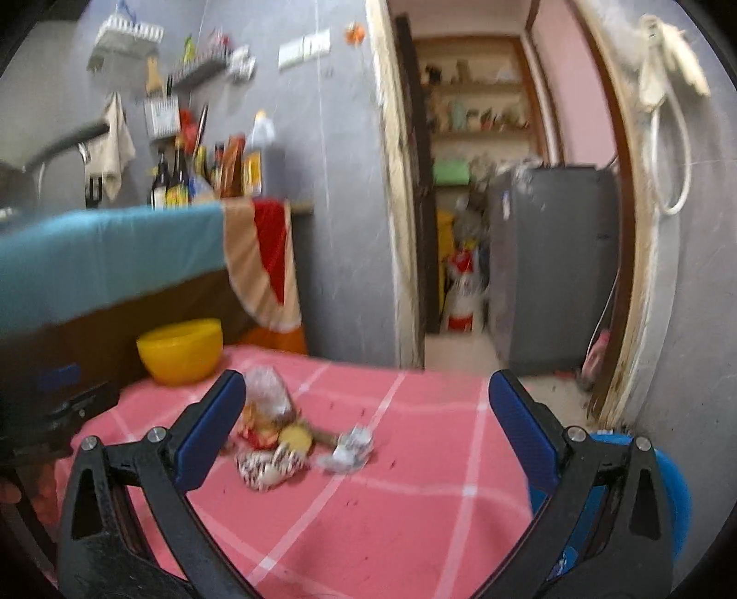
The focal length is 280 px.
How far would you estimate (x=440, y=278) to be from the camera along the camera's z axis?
1.551 m

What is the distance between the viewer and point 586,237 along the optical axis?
788mm

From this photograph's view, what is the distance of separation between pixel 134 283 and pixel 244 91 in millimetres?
739

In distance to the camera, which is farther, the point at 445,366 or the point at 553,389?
the point at 445,366

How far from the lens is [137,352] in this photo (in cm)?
30.6

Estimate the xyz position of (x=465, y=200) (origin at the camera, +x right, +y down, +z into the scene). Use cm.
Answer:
(57.3, -51.6, 145.3)

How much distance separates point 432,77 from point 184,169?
5.750ft

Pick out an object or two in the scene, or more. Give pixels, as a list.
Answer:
- bucket (673,484)

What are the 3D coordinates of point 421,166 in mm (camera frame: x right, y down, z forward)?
(295, -647, 1328)

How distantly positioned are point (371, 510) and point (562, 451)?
6.08 inches

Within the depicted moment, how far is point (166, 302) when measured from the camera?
13.87 inches

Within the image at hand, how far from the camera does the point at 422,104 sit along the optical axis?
124.1 centimetres

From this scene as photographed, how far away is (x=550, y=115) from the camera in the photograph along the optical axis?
1.207 metres

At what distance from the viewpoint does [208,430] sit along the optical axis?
0.228 feet

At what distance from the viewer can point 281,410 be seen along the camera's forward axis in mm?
247

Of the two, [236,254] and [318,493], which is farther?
[236,254]

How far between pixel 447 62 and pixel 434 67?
12.1cm

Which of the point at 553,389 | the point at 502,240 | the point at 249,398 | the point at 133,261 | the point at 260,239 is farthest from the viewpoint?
the point at 502,240
